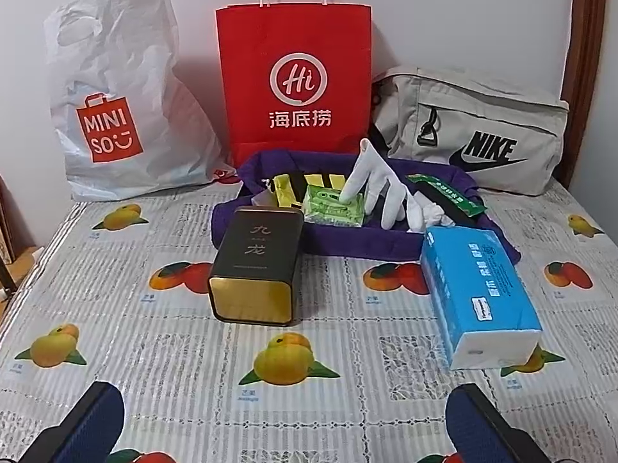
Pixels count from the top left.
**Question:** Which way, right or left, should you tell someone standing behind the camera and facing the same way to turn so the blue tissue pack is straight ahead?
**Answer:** right

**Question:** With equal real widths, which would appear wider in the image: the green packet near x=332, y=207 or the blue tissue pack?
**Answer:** the blue tissue pack

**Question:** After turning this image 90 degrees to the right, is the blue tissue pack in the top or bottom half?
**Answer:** bottom

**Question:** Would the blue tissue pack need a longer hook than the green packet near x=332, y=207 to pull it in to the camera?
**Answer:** no

